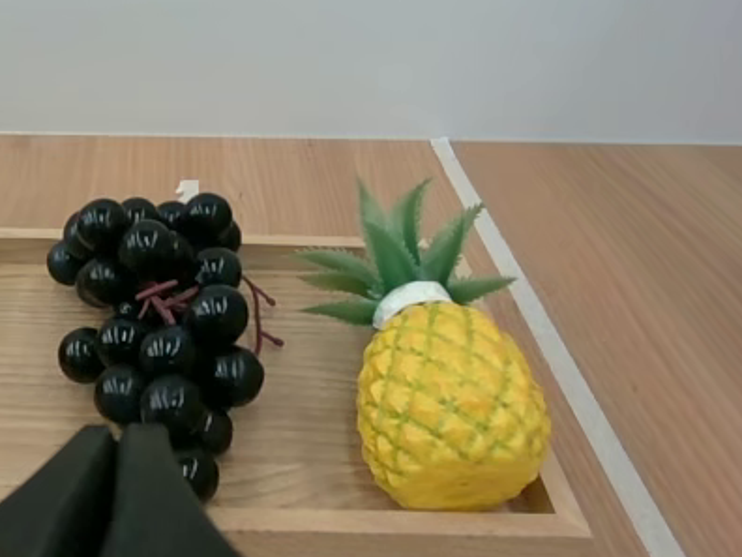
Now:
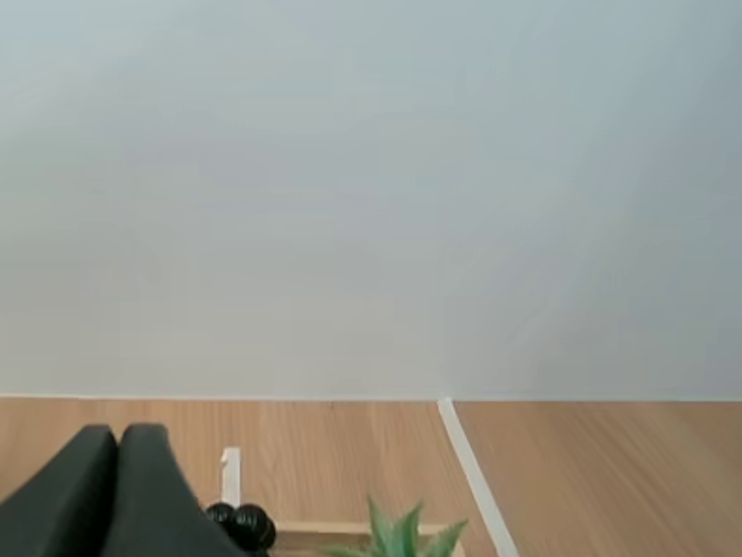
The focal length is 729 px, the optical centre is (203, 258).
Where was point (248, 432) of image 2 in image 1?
[209, 166]
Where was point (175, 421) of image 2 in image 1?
[123, 155]
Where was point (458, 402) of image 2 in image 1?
[455, 142]
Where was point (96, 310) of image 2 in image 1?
[25, 15]
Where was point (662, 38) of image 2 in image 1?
out of view
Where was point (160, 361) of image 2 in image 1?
[105, 86]
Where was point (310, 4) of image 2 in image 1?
out of view
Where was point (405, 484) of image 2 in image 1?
hidden
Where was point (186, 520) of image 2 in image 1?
on the gripper
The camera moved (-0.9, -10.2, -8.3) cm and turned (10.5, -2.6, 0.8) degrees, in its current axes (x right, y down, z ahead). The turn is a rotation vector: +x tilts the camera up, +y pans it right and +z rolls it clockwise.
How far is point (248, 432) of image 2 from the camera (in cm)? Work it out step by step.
Match in image 1: (209, 166)
Lens distortion: small
With the camera's turn undone = (209, 166) rotated by (-10.5, 2.6, -0.8) degrees = (242, 300)
Disparity in y = 300 - 432 = -132 px
Pixels from centre = 300 - 258 = 42 px
Depth = (focal length * move down - pixels from centre * move ahead) / disparity = (729 * (-10.2) - 42 * (-8.3)) / (-132) = (-7435.8 - (-348.6)) / (-132) = -7087.2 / (-132) = 53.7 cm
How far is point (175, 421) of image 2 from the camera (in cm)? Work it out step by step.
Match in image 1: (123, 155)
Lens distortion: small
With the camera's turn undone = (123, 155) rotated by (-10.5, 2.6, -0.8) degrees = (156, 290)
Disparity in y = 290 - 421 = -131 px
Pixels from centre = 290 - 258 = 32 px
Depth = (focal length * move down - pixels from centre * move ahead) / disparity = (729 * (-10.2) - 32 * (-8.3)) / (-131) = (-7435.8 - (-265.6)) / (-131) = -7170.2 / (-131) = 54.7 cm
